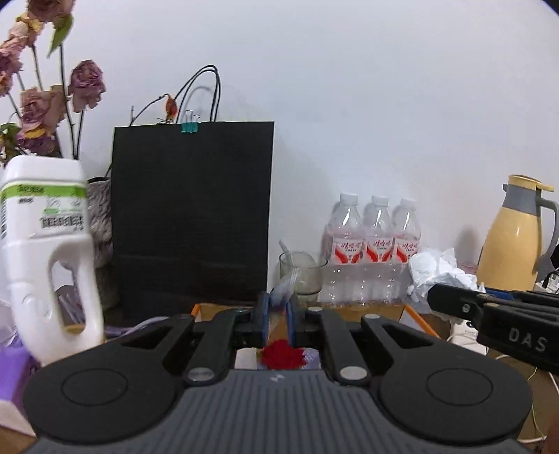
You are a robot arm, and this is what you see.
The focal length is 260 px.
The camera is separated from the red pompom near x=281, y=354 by 31 cm.
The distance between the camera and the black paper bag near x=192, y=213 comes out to 35 cm.
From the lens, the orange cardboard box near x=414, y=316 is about 34 cm away.
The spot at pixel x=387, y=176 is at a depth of 46 cm.
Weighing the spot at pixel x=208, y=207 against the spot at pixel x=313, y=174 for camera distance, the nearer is the spot at pixel x=208, y=207.
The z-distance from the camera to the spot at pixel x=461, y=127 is 44 cm.
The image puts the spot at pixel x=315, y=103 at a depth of 42 cm.
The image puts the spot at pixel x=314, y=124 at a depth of 43 cm.
